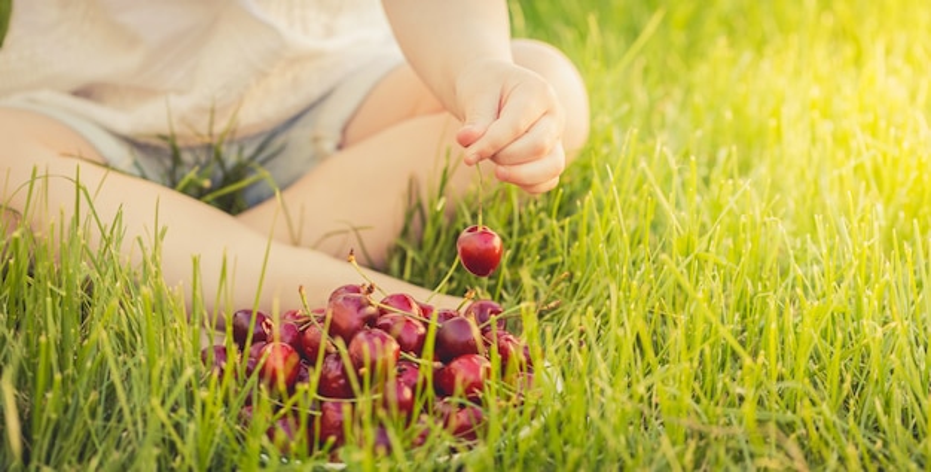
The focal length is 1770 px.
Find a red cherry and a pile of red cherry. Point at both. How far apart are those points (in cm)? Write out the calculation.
Red cherry: pixel (464, 375), depth ≈ 82.2 cm
Pile of red cherry: pixel (377, 365), depth ≈ 80.8 cm
Difference in the image plane ≈ 4.1 cm
Depth difference = 82.2 - 80.8 = 1.4 cm
Total distance = √(difference in the image plane² + depth difference²) = √(4.1² + 1.4²) = 4.3 cm
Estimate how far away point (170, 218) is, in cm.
97.6
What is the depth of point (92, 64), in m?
1.127
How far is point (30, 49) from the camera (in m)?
1.124
